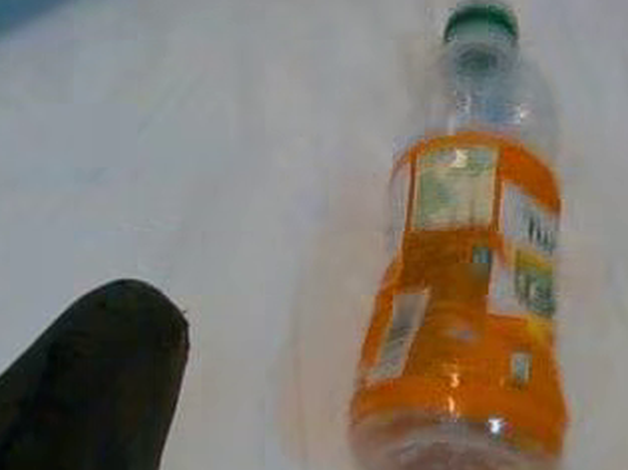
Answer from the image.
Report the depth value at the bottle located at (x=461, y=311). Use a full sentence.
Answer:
The distance between the lens and the bottle located at (x=461, y=311) is 0.214 metres.
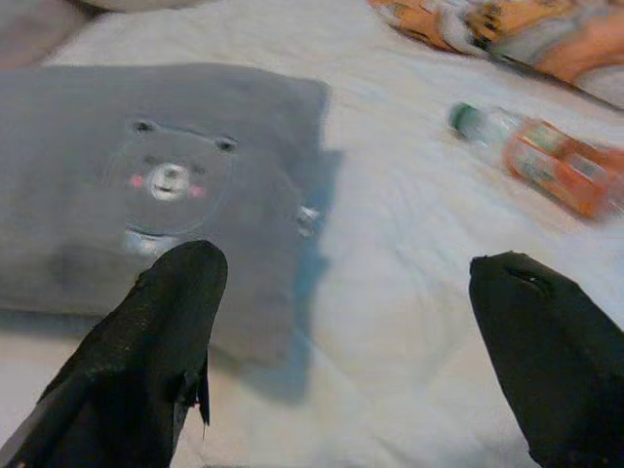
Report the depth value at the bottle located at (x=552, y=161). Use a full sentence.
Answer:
The distance between the lens and the bottle located at (x=552, y=161) is 0.350 metres.
